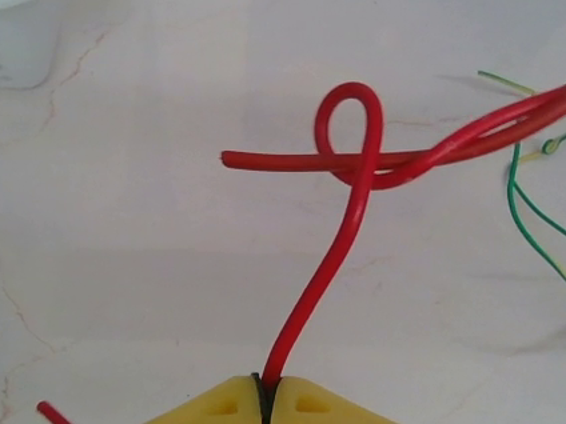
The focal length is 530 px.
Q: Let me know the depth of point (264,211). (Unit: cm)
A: Point (264,211) sits about 31.8cm away.
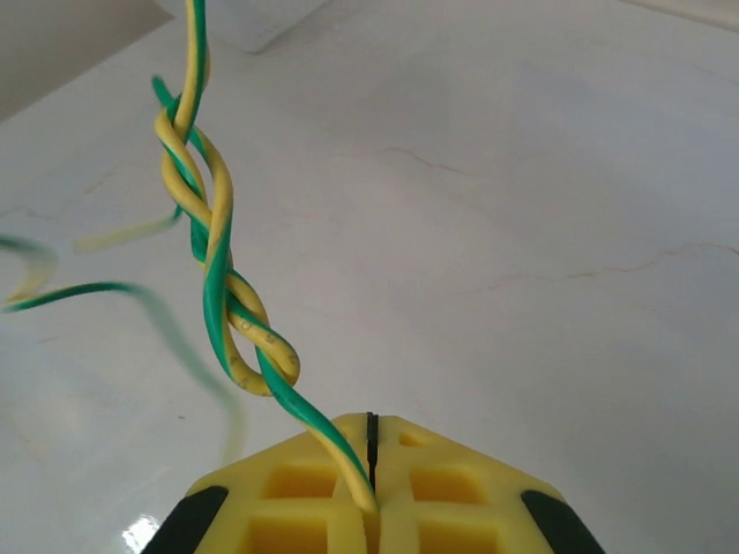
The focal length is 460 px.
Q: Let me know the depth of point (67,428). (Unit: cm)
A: Point (67,428) sits about 30.3cm away.
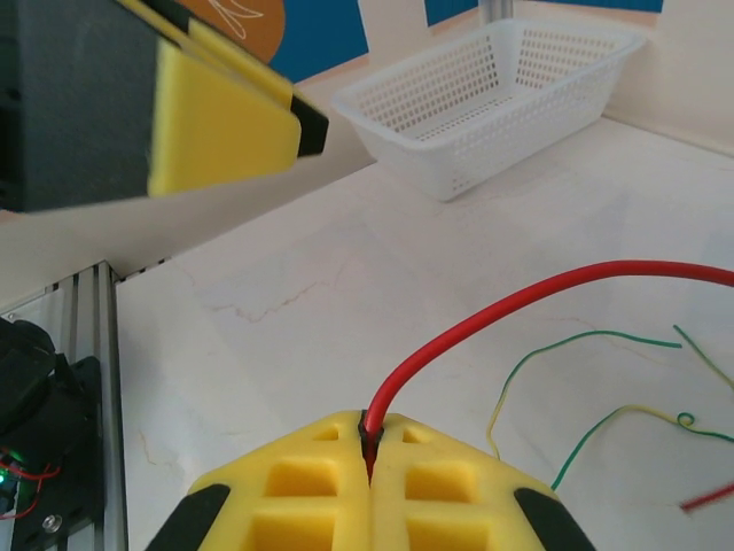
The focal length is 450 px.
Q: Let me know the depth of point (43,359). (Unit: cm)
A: Point (43,359) sits about 36.6cm away.
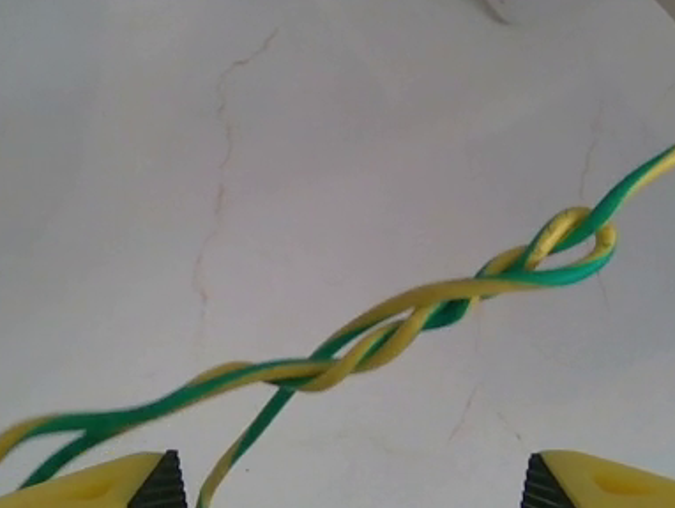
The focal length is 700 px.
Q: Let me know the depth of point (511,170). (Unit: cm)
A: Point (511,170) sits about 47.5cm away.
